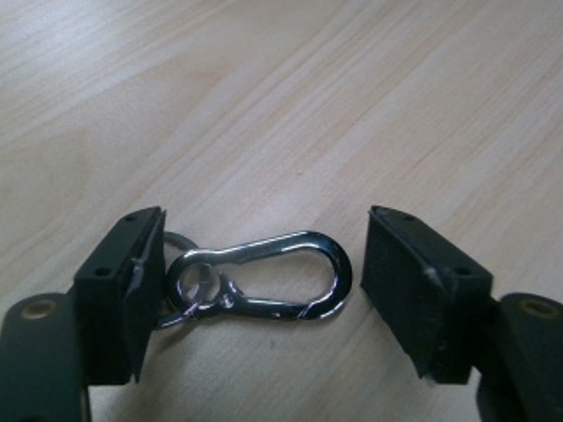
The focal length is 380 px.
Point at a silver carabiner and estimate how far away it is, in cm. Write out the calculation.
Location: (233, 303)
Opposite edges: (168, 276), (350, 276)
Span in pixels = 350 - 168 = 182 px
Real span: about 4.7 cm
Depth = focal length * real span / span in pixels = 380 * 4.7 / 182 = 9.8 cm
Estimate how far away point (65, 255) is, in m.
0.113
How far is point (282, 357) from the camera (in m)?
0.102
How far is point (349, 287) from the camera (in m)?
0.102
